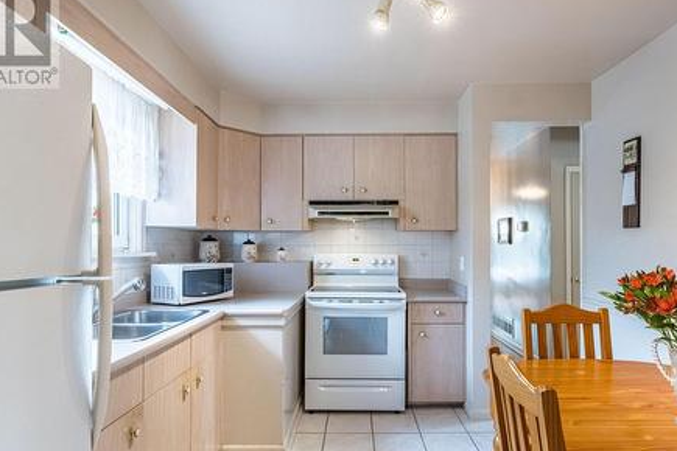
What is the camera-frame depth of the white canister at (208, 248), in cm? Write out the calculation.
Opposite edges: (209, 234), (209, 262)
True size across the view ~ 23.2 cm
Apparent size = 262 - 234 = 28 px
Focal length ~ 420 px
Depth = focal length * true size / apparent size = 420 * 23.2 / 28 = 348.0 cm
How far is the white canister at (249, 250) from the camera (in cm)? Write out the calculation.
Opposite edges: (249, 238), (249, 262)
True size across the view ~ 21.2 cm
Apparent size = 262 - 238 = 24 px
Depth = focal length * true size / apparent size = 420 * 21.2 / 24 = 371.0 cm
